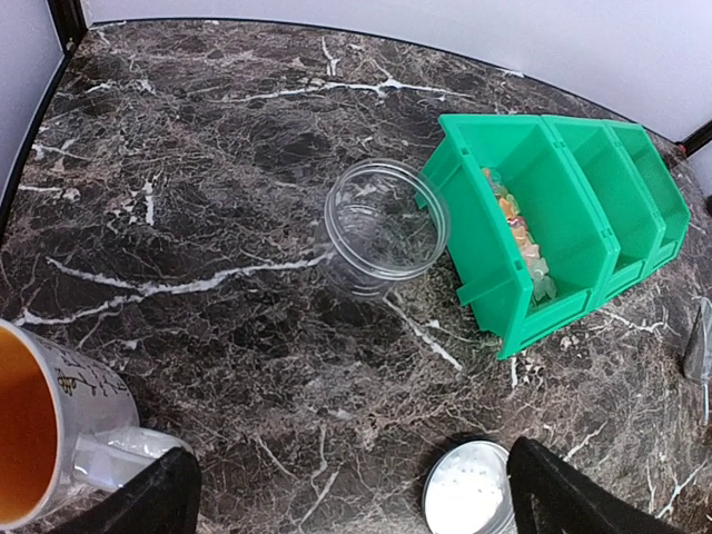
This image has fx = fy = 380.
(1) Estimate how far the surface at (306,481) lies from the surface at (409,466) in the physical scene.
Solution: approximately 7.4 cm
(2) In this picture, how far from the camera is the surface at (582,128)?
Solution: approximately 32.8 cm
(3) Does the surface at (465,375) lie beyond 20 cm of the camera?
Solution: yep
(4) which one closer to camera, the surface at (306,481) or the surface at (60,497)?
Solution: the surface at (60,497)
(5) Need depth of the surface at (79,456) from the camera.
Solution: approximately 10.9 cm
